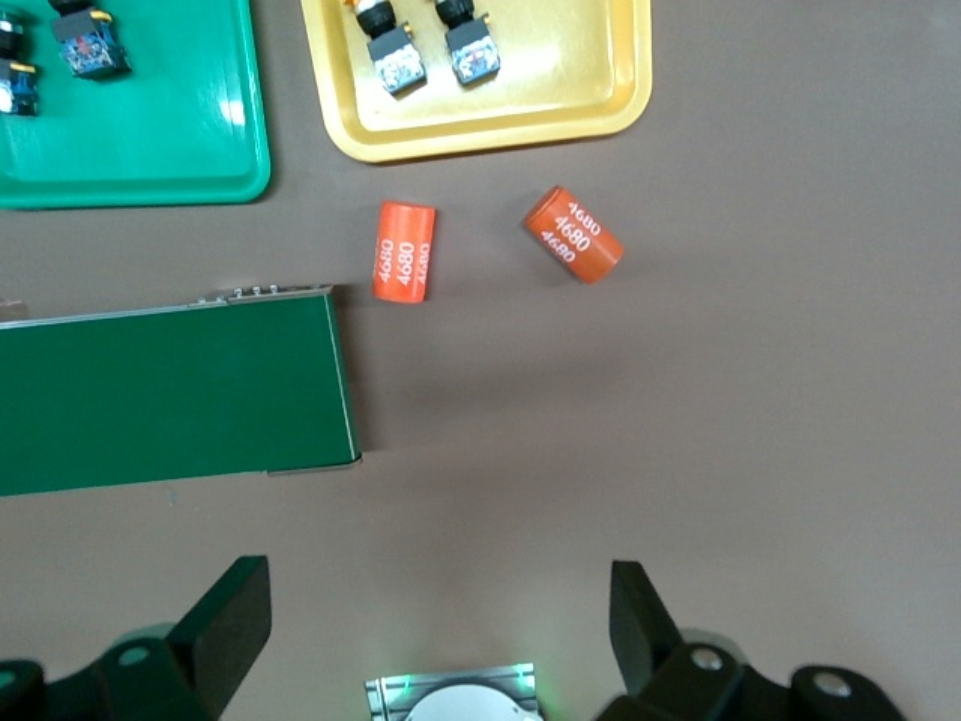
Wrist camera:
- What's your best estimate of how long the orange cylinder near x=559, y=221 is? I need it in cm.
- 8.2 centimetres
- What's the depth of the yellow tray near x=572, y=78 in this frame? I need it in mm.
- 483 millimetres
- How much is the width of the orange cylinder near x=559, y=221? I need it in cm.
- 4.4 centimetres
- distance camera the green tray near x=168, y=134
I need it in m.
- 0.485 metres
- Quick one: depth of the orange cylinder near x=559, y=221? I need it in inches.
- 19.0 inches
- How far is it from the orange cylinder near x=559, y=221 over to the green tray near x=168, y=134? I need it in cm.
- 33.6 centimetres
